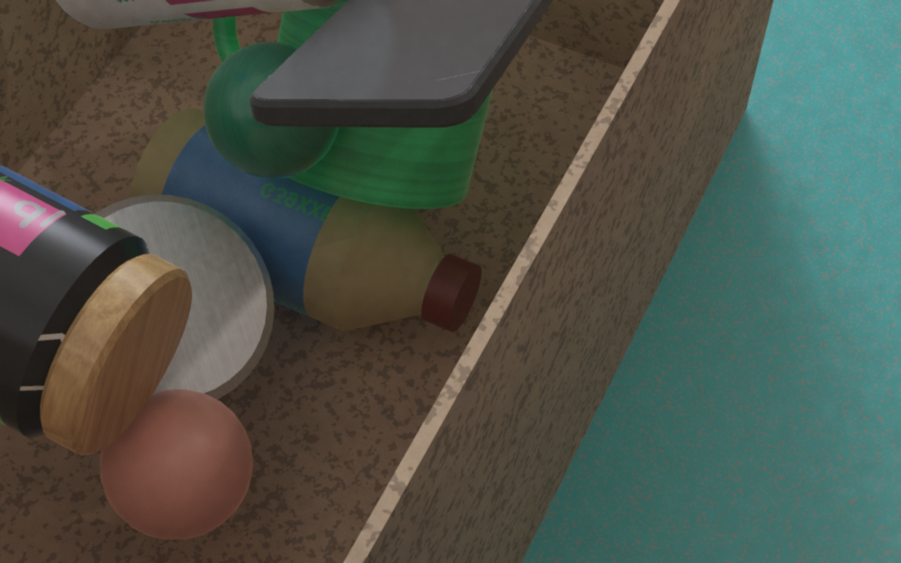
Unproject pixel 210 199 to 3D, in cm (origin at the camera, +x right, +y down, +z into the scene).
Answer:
(-9.9, -3.4, 55.0)

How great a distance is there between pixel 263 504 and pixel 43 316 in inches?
6.43

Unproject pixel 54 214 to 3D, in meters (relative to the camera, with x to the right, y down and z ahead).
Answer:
(-0.126, -0.021, 0.427)

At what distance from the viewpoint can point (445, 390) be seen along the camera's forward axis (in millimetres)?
321

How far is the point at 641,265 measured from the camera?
52.3 centimetres

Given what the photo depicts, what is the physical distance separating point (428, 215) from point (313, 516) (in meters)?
0.155

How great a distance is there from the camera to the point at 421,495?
325 millimetres

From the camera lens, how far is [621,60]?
25.98 inches

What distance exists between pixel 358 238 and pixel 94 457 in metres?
0.143

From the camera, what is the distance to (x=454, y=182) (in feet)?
1.768

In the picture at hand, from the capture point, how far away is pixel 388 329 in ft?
1.916

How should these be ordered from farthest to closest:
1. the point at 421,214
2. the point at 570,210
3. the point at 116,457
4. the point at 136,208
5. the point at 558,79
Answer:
1. the point at 558,79
2. the point at 421,214
3. the point at 136,208
4. the point at 116,457
5. the point at 570,210

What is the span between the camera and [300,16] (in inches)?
20.24

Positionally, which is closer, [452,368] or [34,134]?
[452,368]

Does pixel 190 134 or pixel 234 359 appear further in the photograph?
pixel 190 134

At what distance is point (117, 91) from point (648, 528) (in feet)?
1.102

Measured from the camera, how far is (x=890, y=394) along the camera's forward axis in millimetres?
565
